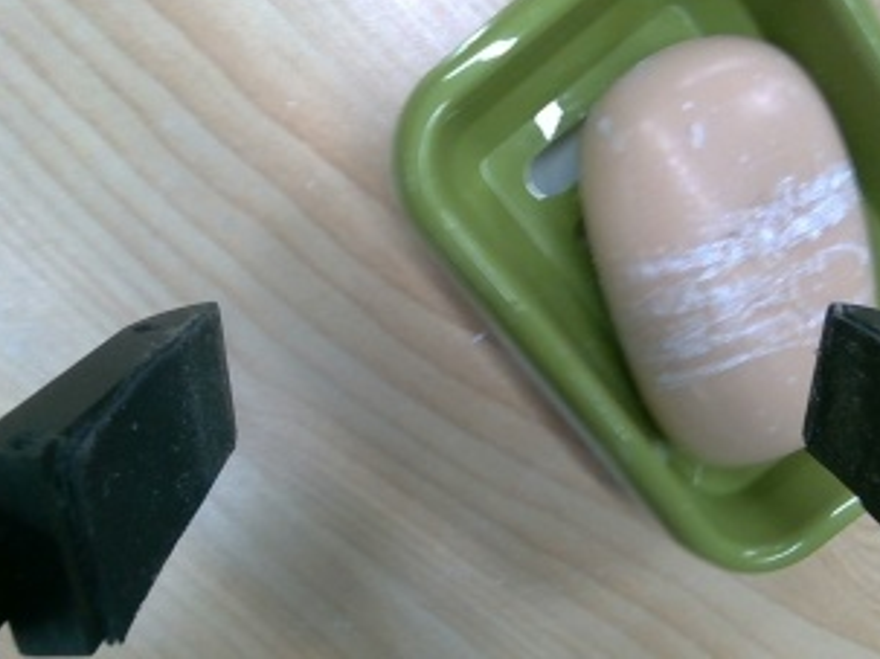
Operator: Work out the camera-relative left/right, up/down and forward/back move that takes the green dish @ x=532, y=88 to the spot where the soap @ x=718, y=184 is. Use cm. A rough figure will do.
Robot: 3 cm to the right, 3 cm down, 2 cm back
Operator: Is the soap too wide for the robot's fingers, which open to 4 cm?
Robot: yes
